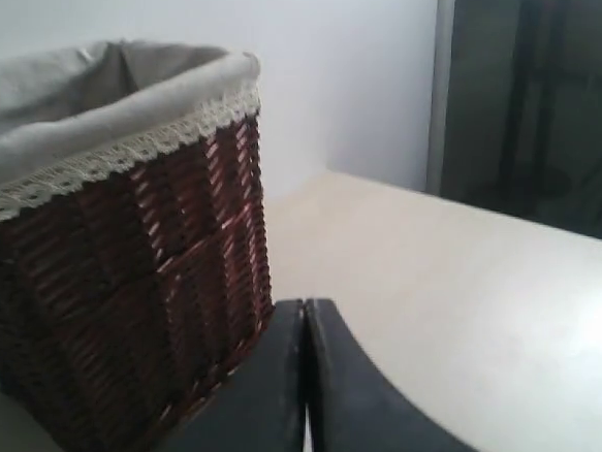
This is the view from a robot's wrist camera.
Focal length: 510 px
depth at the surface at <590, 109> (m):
2.00
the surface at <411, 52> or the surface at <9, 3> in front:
surface at <9, 3>
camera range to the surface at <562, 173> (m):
2.18
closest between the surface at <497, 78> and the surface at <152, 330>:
surface at <152, 330>
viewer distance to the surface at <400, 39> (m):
1.17
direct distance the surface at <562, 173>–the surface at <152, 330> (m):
2.14
